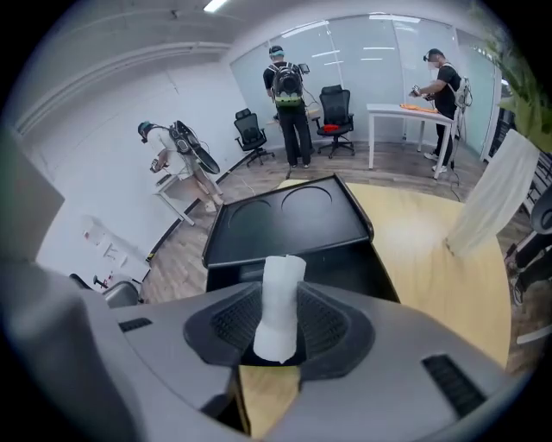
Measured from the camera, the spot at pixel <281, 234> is 18.0 cm away.
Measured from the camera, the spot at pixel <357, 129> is 206.7 cm away.
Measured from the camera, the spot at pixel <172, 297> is 106.7 cm away.
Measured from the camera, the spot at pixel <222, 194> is 225.9 cm away.
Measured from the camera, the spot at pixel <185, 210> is 221.7 cm away.
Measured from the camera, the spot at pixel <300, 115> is 149.2 cm away.
